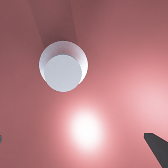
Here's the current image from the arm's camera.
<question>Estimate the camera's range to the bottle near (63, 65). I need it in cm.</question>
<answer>That's 10.7cm.</answer>
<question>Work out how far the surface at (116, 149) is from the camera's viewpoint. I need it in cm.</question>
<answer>It's about 28.8cm away.</answer>
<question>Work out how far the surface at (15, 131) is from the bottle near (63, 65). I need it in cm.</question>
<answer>Looks like 20.5cm.</answer>
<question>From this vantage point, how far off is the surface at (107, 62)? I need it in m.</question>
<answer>It's 0.232m away.</answer>
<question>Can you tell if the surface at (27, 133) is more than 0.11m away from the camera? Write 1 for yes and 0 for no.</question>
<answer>1</answer>
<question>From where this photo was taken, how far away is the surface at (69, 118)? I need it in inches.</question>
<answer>About 10.0in.</answer>
